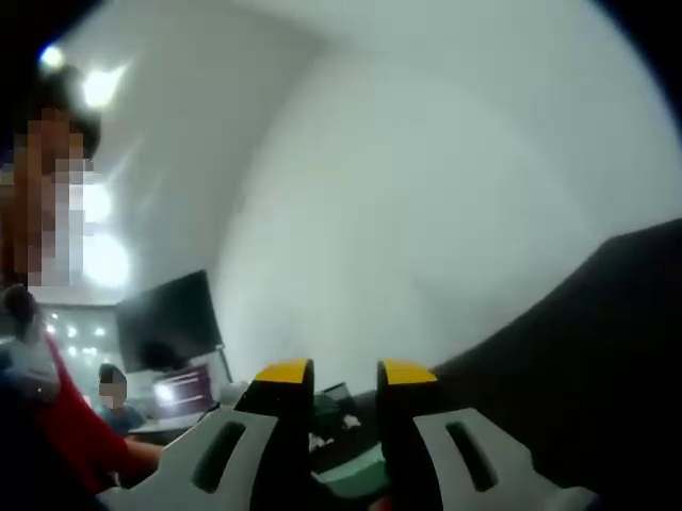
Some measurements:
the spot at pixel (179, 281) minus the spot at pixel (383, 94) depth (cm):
12.0
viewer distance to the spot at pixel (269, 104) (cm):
116.6
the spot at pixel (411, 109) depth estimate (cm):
62.0
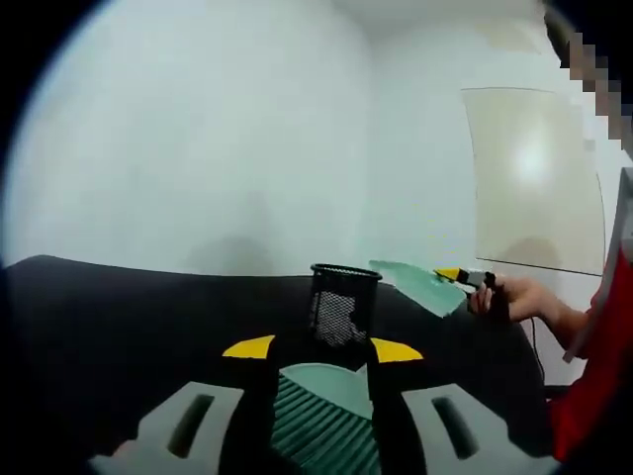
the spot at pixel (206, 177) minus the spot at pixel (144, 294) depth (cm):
22.6
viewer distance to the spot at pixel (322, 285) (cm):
24.5
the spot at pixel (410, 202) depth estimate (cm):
77.0
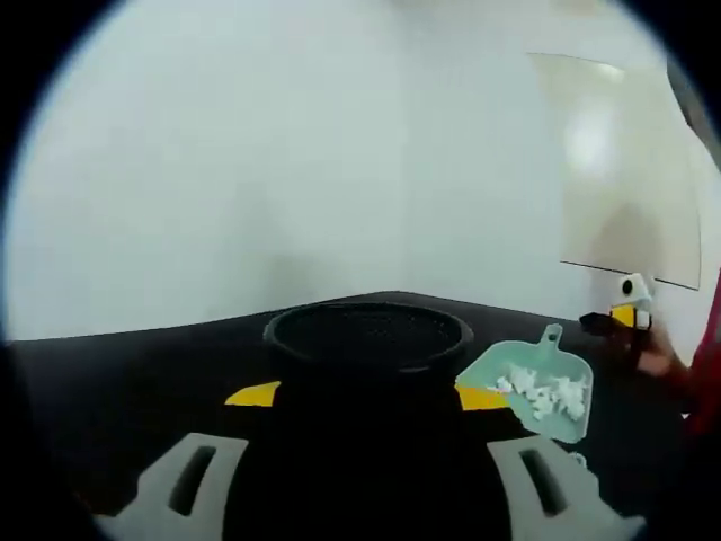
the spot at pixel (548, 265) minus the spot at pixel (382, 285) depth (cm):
-23.2
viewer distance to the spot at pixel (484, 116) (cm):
53.1
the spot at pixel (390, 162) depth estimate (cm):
67.4
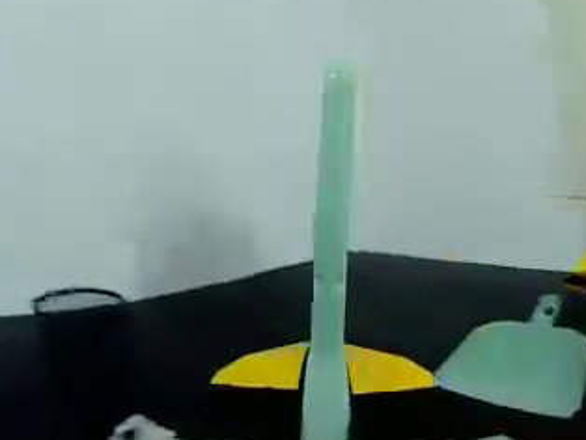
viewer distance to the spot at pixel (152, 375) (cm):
37.2
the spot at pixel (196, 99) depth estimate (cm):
65.8
